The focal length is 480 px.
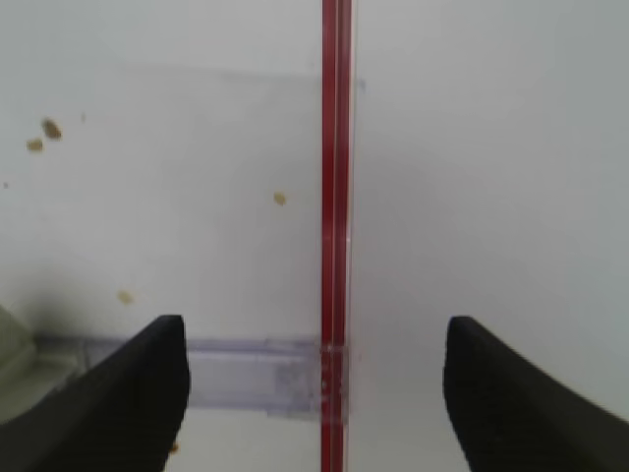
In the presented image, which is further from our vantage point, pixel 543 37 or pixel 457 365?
pixel 543 37

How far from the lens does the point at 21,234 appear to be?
0.672 ft

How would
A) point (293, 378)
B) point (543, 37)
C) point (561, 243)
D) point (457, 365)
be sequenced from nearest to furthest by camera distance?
1. point (457, 365)
2. point (543, 37)
3. point (561, 243)
4. point (293, 378)

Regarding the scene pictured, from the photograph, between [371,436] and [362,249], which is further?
[371,436]

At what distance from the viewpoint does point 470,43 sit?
17.3 cm

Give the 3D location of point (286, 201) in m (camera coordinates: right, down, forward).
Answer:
(-0.012, -0.008, 0.193)

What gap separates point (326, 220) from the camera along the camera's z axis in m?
0.195

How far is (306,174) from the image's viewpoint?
0.190m

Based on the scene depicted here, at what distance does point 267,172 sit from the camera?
7.50 inches

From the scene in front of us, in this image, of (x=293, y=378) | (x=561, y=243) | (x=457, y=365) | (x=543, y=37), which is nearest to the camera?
(x=457, y=365)

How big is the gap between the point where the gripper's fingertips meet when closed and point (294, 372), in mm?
103

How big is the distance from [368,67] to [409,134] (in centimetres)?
2.9

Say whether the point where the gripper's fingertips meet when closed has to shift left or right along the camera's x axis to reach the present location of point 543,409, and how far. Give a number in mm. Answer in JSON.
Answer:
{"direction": "right", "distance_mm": 36}

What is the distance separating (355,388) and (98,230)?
5.14 inches

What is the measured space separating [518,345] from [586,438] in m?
0.146

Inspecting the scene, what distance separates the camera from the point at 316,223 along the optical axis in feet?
0.641

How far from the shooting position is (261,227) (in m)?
0.197

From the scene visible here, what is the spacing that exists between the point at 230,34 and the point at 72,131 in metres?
0.074

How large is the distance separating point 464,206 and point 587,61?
0.066m

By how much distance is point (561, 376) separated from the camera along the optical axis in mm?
208

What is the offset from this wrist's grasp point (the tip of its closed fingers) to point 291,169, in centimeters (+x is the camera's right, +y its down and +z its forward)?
(-1.0, -5.3, 7.0)

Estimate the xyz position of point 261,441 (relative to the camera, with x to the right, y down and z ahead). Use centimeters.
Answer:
(-2.6, 10.3, 22.7)

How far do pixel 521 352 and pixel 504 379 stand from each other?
0.437ft

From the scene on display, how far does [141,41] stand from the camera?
18.0 centimetres

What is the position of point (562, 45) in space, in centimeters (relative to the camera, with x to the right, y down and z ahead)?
(8.7, -6.2, 17.1)

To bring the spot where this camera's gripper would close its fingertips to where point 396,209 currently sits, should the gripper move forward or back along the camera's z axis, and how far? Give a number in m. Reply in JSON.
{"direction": "forward", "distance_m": 0.072}

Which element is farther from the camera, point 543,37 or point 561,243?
point 561,243
